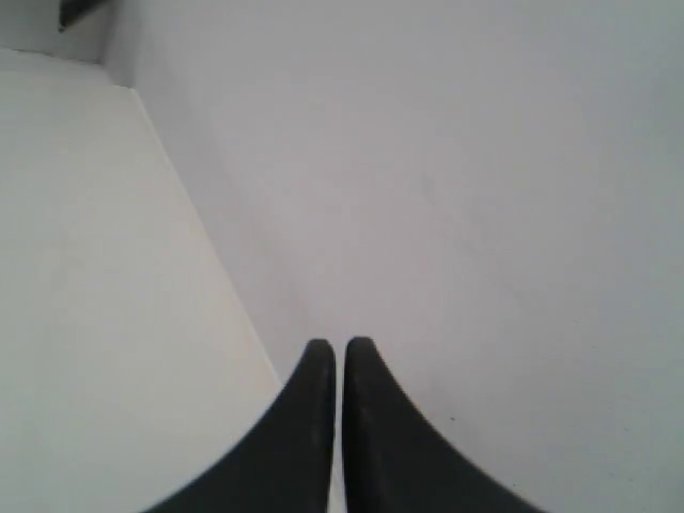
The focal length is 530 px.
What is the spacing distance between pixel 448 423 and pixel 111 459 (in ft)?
1.873

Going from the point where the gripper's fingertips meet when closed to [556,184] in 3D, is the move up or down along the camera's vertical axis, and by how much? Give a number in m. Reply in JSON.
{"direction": "up", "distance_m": 0.097}

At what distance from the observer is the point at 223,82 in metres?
1.285

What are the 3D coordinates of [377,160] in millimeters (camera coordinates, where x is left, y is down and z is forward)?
(-64, -128, 912)

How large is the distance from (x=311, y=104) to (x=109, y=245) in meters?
0.584

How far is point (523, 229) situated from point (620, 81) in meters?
0.215

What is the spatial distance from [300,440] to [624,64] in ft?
2.181

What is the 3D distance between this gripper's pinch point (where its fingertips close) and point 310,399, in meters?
0.032

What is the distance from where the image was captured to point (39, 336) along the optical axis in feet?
3.286

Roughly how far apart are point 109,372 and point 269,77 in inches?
26.73

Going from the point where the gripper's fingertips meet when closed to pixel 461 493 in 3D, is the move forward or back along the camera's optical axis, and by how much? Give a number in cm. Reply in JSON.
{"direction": "back", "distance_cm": 5.7}

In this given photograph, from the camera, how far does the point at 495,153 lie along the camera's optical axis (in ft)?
2.445

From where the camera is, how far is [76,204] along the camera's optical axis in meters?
1.276

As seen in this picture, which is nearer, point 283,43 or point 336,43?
point 336,43

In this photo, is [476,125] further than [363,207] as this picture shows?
No

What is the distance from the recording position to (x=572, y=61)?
0.654 metres

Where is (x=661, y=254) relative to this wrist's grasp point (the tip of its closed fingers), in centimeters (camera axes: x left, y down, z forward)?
(-36.0, -0.9, 47.7)

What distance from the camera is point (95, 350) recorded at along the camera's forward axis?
1031 millimetres

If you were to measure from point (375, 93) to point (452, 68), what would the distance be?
0.525ft

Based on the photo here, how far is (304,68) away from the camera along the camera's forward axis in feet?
3.443

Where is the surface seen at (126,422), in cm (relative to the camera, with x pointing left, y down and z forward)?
(38.8, 34.1, 96.3)

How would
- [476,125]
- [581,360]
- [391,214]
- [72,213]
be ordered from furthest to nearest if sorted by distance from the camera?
[72,213] → [391,214] → [476,125] → [581,360]

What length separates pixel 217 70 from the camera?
1308 millimetres

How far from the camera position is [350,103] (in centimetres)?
95.6

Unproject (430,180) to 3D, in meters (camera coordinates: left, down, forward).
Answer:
(-0.141, -0.086, 0.833)

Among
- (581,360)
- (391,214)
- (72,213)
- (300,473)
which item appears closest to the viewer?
(300,473)

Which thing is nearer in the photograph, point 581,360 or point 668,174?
point 668,174
